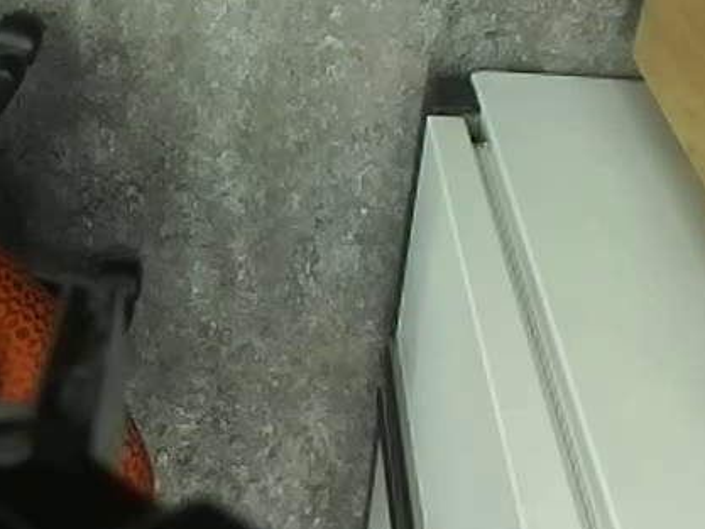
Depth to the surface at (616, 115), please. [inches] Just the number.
49.5

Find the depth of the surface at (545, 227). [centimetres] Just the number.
108.0

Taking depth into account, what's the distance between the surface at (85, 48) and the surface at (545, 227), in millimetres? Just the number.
566

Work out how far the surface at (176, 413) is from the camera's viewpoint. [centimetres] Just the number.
163.8

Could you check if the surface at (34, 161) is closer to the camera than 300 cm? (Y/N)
Y

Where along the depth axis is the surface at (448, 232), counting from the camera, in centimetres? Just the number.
114.1

